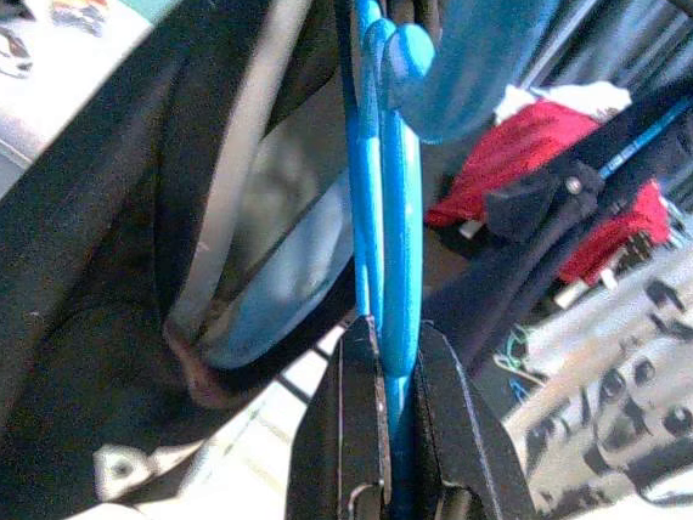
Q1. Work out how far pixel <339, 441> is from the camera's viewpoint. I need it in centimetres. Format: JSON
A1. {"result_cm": 6.8}

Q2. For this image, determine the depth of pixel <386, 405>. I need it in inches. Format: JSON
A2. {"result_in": 2.9}

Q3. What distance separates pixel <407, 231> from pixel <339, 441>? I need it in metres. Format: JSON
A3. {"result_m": 0.032}

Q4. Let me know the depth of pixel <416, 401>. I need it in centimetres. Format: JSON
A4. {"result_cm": 7.7}

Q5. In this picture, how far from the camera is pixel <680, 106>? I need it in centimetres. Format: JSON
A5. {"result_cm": 48.3}

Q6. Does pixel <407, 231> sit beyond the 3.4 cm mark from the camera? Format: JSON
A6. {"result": true}

